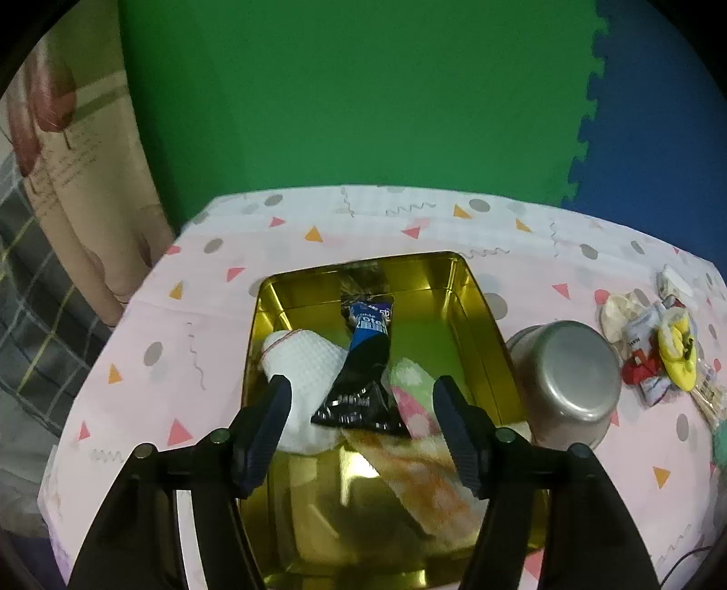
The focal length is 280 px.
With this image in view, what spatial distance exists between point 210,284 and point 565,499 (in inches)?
14.13

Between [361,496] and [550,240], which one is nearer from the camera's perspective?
[361,496]

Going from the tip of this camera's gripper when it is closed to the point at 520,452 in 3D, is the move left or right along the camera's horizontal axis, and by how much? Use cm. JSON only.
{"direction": "right", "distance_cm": 4.7}

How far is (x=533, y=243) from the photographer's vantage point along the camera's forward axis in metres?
0.30

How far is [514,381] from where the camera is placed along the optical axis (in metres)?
0.15

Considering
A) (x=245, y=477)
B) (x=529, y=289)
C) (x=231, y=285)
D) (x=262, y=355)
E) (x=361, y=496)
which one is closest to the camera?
(x=245, y=477)

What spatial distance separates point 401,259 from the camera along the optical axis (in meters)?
0.23

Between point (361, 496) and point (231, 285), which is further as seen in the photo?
point (231, 285)

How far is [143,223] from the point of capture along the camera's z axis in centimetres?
39.8

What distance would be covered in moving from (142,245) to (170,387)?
1.159ft

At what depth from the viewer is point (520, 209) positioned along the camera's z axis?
0.34 metres

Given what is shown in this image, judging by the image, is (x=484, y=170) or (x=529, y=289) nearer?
(x=529, y=289)

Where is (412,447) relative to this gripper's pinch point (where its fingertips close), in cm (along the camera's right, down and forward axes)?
(2.8, 4.2, 0.9)

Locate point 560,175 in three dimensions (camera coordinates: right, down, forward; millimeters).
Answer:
(307, -205, 318)

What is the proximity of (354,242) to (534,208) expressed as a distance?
27.7cm

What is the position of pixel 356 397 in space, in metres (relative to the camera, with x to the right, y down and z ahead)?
(-0.003, 0.046, 0.139)

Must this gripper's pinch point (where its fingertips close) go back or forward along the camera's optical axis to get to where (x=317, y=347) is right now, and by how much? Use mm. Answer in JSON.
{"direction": "forward", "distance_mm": 66}

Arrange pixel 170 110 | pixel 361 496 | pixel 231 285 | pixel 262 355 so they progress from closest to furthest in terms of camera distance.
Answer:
pixel 361 496 → pixel 262 355 → pixel 231 285 → pixel 170 110

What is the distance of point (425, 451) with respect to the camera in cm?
13.4

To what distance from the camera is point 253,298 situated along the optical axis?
0.915ft

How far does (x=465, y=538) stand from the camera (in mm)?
112

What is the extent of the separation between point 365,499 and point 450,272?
0.645ft

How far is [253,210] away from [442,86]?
33.4 centimetres

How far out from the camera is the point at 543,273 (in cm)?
26.8

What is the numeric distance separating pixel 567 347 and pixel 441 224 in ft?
0.71

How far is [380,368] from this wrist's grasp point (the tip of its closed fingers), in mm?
26

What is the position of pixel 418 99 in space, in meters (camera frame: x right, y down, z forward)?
(0.076, -0.282, 0.295)
